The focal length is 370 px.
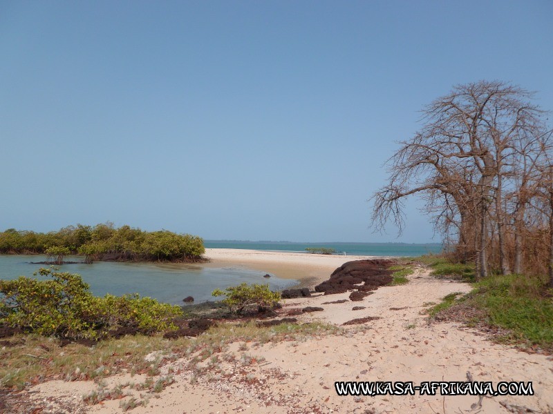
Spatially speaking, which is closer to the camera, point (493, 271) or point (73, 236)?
point (493, 271)

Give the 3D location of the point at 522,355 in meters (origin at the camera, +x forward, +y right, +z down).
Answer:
(5.16, 3.46, 2.10)

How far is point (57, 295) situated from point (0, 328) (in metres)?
1.26

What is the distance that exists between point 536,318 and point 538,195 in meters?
6.23

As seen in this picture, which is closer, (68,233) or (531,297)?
(531,297)

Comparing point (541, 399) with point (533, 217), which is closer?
point (541, 399)

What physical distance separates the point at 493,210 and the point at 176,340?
1153cm

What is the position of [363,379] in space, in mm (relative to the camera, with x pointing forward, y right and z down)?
(5148, 1220, 2436)

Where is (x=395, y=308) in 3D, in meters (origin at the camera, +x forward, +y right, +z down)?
(9.94, 3.24, 2.77)

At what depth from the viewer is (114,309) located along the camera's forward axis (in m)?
9.04

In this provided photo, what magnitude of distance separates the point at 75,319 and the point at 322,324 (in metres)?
5.73

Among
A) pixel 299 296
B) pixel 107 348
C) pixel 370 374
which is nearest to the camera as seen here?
pixel 370 374

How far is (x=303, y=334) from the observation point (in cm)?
750

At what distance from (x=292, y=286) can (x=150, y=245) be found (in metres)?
22.8

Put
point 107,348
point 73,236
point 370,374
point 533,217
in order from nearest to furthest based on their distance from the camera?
point 370,374, point 107,348, point 533,217, point 73,236

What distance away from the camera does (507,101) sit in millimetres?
13195

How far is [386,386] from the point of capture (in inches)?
194

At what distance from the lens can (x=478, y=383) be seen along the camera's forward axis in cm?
458

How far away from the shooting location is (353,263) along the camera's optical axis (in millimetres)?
25125

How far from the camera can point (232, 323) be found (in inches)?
400

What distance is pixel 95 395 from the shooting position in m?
5.23

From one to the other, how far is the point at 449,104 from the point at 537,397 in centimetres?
1238

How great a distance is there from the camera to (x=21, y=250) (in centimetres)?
4712
